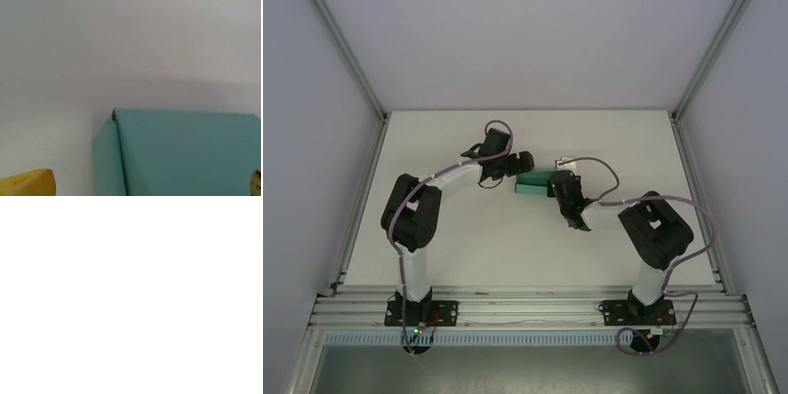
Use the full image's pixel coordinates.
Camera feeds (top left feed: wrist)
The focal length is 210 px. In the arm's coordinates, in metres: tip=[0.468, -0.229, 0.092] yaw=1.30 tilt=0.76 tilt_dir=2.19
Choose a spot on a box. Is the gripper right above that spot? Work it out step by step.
Box: at (195, 172)
Going straight down, the gripper lands at: (141, 173)
Offset right in the image ≈ 0.026 m
Offset up in the image ≈ -0.001 m
Image right, in the arm's axes = (cos(yaw), sin(yaw)) = (cos(1.30), sin(1.30)) = (0.267, 0.964)
Image up, in the arm's axes = (-sin(yaw), cos(yaw)) = (-0.964, 0.267)
Move = offset right × image right + offset up × image up = 0.026 × (0.267, 0.964) + (-0.001) × (-0.964, 0.267) = (0.008, 0.025) m
Target = tip + move = (0.468, -0.229) + (0.008, 0.025) = (0.476, -0.204) m
Length of the move = √(0.008² + 0.025²) = 0.026 m
Lined up (within 0.02 m)? 0.026 ≥ 0.02, so no
